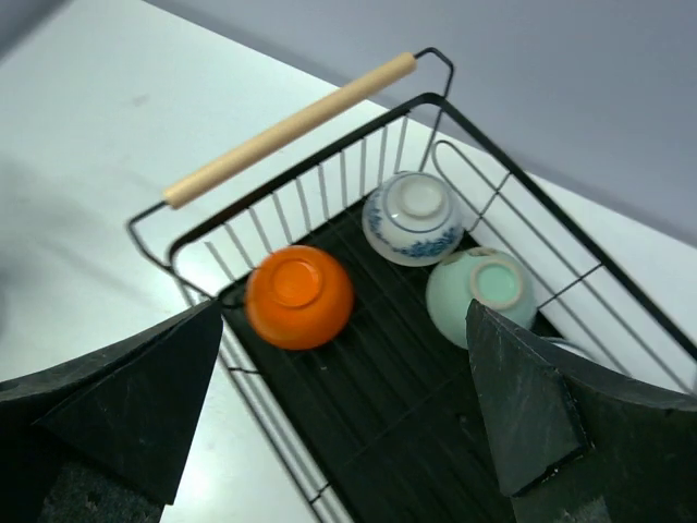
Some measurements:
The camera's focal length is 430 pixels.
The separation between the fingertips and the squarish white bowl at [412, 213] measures 32 centimetres.
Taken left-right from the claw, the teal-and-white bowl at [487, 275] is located 13 centimetres to the right.
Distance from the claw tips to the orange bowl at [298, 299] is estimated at 28 centimetres.
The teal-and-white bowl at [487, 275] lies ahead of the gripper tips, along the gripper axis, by 18 centimetres.
